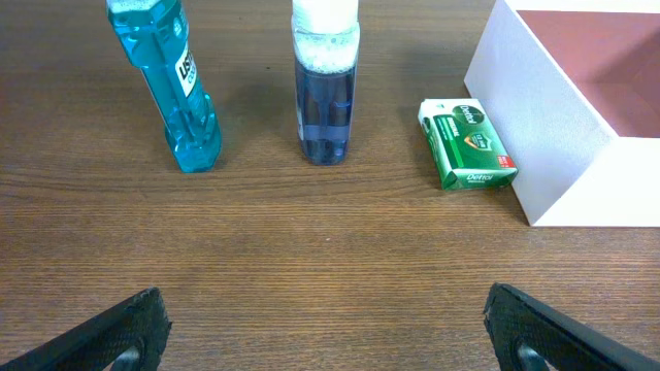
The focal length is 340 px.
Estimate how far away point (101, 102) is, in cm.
33.0
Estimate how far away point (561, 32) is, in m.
0.330
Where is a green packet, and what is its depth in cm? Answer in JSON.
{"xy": [475, 165], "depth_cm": 25.9}
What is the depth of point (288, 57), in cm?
39.1
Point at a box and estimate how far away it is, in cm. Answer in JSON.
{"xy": [562, 78], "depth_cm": 21.8}
